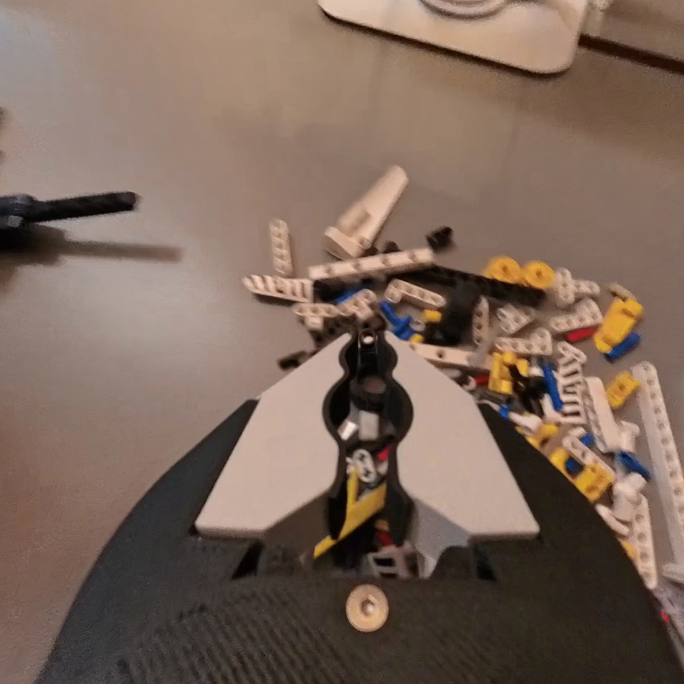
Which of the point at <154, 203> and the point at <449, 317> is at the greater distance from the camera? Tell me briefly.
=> The point at <154, 203> is deeper.
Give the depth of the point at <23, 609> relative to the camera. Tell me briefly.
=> About 6 inches from the camera.
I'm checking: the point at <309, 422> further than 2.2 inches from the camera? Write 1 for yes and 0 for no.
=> 1
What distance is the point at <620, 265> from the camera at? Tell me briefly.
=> Roughly 8 inches from the viewpoint.
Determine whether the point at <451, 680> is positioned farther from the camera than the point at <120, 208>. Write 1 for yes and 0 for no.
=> 0
